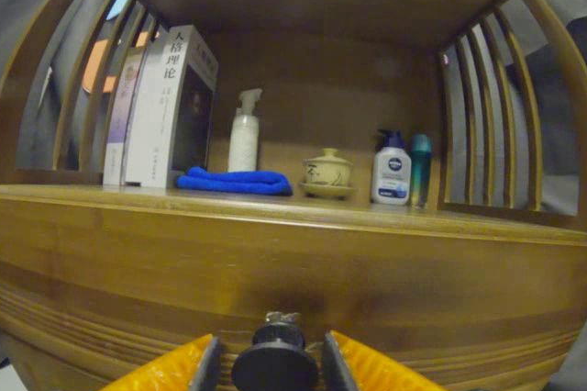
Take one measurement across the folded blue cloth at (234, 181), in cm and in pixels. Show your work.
True span ≈ 13.6 cm
Edges: (179, 178), (289, 184)
Span in the image = √((289 − 179)² + (184 − 178)²) = 110 px
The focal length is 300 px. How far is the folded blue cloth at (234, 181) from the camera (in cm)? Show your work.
Depth = focal length × true span / span in the image = 300 × 13.6 / 110 = 37.1 cm
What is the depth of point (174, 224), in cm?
14.5
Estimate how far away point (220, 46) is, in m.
0.475
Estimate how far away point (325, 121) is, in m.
0.481
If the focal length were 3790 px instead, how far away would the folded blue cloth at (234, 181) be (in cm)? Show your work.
Depth = focal length × true span / span in the image = 3790 × 13.6 / 110 = 468.6 cm
